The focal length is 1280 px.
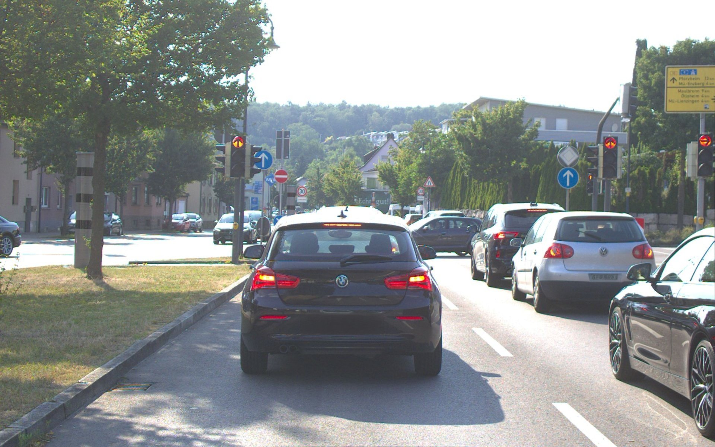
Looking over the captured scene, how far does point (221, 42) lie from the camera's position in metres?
22.1

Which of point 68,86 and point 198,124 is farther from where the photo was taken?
point 198,124

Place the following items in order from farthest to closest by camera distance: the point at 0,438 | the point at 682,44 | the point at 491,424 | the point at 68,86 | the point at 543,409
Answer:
the point at 682,44 > the point at 68,86 > the point at 543,409 > the point at 491,424 > the point at 0,438

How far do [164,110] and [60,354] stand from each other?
10573 mm

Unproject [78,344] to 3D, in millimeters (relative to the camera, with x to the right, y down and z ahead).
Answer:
(-2675, 1208, 12341)

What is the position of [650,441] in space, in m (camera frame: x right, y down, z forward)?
(1.93, 1.45, 8.34)

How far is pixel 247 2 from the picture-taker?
76.7ft

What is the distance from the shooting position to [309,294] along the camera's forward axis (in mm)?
10718

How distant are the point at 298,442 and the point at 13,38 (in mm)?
5613

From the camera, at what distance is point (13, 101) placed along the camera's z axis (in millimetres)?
12008

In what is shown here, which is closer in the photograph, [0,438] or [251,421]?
[0,438]

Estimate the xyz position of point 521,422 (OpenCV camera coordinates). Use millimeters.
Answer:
(1192, 1446, 9140)

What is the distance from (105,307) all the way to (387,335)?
25.2ft

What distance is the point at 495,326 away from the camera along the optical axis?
1648cm

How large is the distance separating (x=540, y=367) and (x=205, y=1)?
12966 mm

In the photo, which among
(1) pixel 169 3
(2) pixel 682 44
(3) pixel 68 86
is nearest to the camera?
(3) pixel 68 86

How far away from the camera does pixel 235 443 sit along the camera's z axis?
8137 millimetres

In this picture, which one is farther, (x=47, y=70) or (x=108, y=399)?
(x=47, y=70)

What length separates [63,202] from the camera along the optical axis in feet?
261

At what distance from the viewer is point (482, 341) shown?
14.4 m

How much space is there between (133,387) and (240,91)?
11983 millimetres

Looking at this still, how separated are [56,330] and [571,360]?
545cm

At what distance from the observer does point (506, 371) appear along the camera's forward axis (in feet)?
38.8
